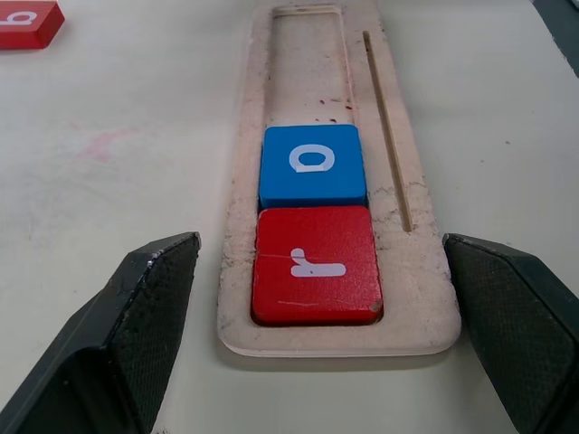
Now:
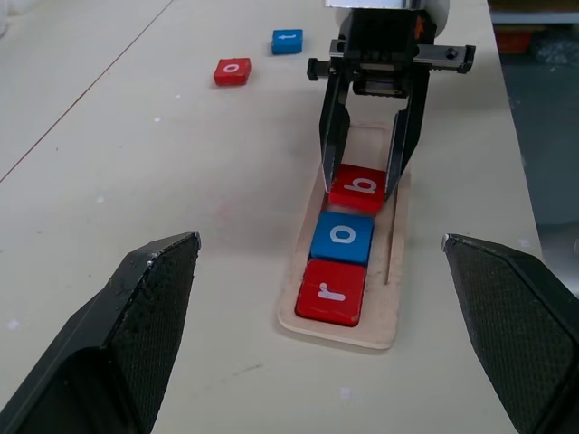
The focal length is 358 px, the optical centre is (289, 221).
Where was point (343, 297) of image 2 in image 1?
[341, 269]
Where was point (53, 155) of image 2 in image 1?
out of view
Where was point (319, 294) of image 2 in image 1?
[294, 271]
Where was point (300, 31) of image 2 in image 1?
out of view
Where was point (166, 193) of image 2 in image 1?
out of view
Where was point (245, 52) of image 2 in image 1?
out of view
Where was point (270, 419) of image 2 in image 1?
out of view
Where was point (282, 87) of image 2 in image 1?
out of view
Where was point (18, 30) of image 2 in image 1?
out of view
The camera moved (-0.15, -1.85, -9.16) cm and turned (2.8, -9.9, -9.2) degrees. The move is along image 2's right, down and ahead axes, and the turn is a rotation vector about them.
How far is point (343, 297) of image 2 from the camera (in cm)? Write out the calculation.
Match in image 1: (341, 269)
Lens distortion: small
Corrected for the turn = (341, 269) rotated by (-2.8, 9.9, 9.2) degrees = (397, 302)
Disparity in x = 397 - 343 = 54 px
Pixels from centre = 397 - 289 = 108 px
Depth = (focal length × move right - pixels from centre × move ahead) / disparity = (358 × (-0.15) - 108 × (-9.16)) / 54 = (-53.7 - (-989.28)) / 54 = 935.58 / 54 = 17.3 cm
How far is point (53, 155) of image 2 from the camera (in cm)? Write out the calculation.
Match in image 1: out of view, so can't triangulate
Depth by eye ≈ 26.7 cm
